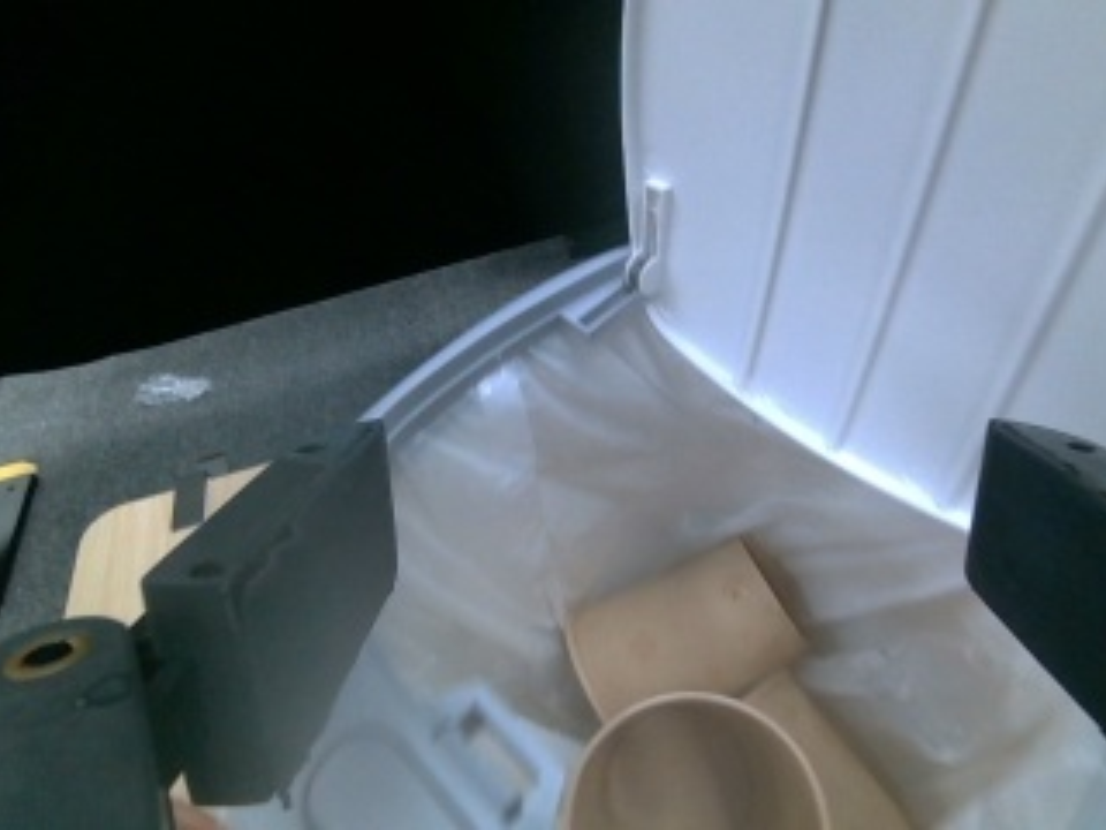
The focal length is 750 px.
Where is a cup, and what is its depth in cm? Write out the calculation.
Position in the image: (692, 631)
Endpoints: (586, 685), (775, 599)
Span in pixels = sqrt((775 - 586)^2 + (685 - 599)^2) = 208 px
True span ≈ 8.2 cm
Distance from the camera = focal length * true span / span in pixels = 750 * 8.2 / 208 = 29.6 cm
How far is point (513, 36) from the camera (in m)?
1.162
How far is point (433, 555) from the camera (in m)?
0.227
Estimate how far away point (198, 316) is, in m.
1.364
